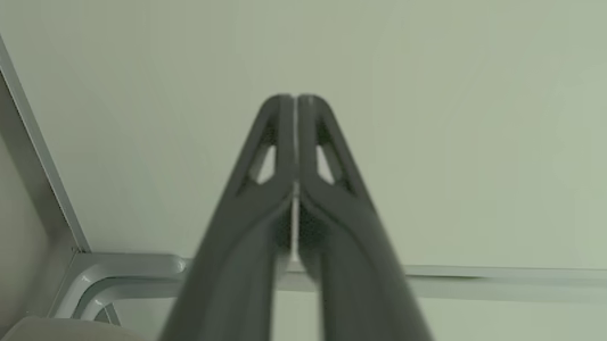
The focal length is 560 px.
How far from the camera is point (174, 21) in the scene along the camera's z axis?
0.619 metres

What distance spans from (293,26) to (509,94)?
266 millimetres

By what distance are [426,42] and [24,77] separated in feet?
1.668

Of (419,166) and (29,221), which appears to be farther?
(29,221)

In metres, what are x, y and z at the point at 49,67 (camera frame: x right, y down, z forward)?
(-0.322, -0.130, 0.675)

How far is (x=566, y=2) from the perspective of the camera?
56.1 centimetres

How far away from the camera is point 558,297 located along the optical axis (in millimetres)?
891

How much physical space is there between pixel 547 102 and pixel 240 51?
0.364 metres

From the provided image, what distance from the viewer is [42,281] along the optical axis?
0.925 meters

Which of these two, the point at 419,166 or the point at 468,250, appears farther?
the point at 468,250

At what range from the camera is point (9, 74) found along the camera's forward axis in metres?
0.687

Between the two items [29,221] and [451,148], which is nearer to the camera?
[451,148]

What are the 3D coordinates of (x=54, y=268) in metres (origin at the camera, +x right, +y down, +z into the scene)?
(-0.425, 0.167, 0.958)

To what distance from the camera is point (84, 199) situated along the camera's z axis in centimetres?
83.9

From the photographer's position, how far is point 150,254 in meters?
0.914

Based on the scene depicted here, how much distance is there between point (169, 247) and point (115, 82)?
31.7 centimetres

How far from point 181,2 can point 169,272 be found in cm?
49.3

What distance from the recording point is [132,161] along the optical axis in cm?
77.7

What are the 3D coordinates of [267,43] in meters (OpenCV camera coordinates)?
(-0.041, -0.149, 0.633)

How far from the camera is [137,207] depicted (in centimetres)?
84.2

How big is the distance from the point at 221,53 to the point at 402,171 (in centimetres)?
28.9
